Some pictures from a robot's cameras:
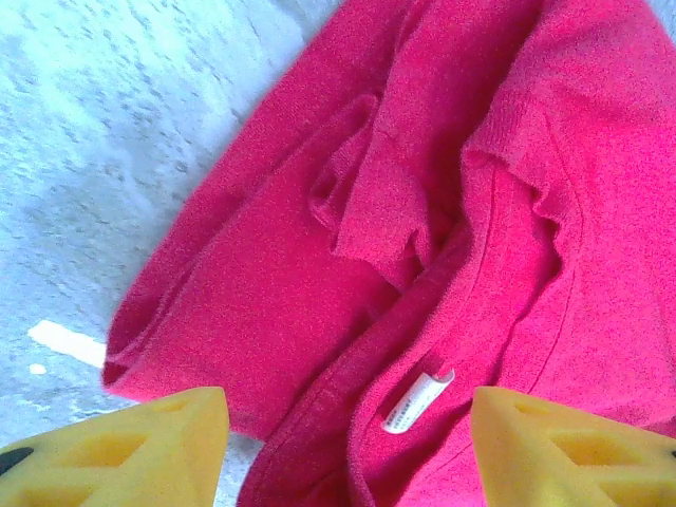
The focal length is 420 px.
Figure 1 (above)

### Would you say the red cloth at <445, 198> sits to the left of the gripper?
no

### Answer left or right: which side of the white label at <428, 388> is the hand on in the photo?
left

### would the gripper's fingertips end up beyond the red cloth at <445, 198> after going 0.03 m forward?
no

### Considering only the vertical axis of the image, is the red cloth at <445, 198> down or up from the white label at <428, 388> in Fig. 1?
up

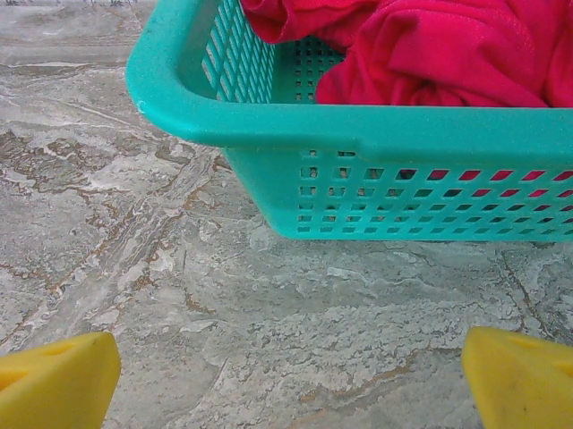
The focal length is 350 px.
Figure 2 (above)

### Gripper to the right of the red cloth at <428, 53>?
no

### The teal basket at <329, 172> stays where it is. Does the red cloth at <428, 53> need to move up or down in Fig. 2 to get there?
down

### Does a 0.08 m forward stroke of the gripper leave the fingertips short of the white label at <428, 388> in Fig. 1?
no

